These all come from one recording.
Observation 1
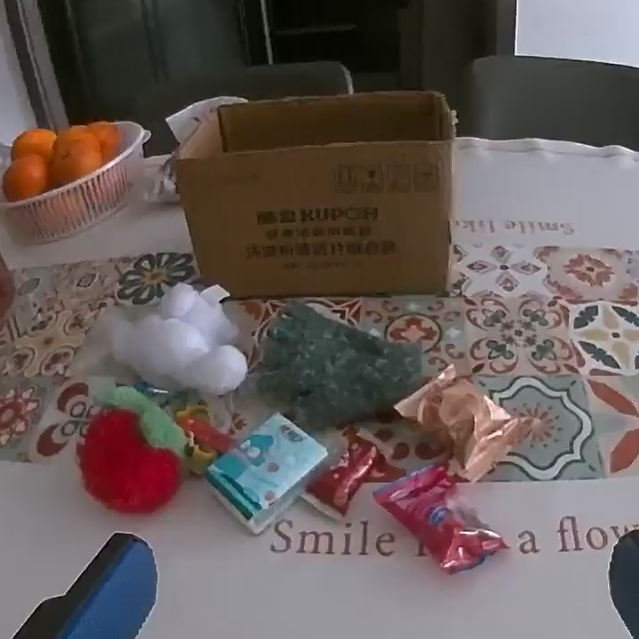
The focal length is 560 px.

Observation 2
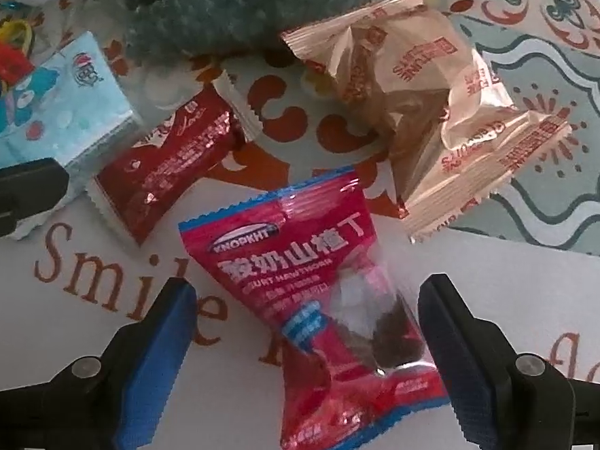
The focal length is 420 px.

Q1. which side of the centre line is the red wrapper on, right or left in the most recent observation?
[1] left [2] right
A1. 1

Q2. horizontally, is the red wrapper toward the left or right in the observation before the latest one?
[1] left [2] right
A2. 2

